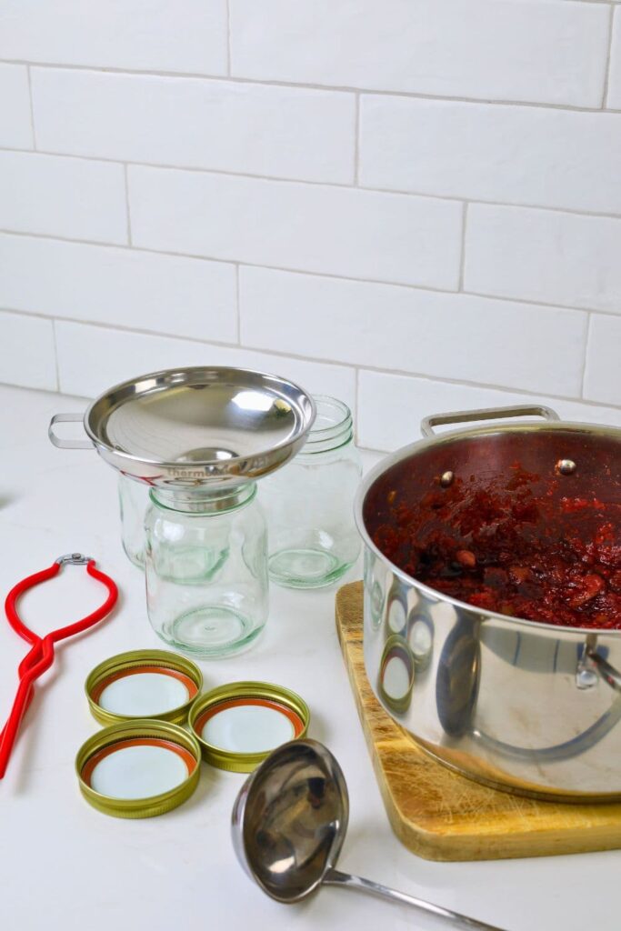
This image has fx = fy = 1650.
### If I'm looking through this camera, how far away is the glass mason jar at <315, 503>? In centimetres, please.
126.6 cm from the camera.

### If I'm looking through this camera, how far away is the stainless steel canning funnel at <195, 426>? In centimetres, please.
118.9 cm from the camera.

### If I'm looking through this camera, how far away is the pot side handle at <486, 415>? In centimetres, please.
116.9 cm from the camera.

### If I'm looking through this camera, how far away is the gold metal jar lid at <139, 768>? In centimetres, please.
106.5 cm from the camera.

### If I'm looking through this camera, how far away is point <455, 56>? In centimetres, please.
127.2 cm from the camera.

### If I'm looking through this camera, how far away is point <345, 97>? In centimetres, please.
132.4 cm from the camera.

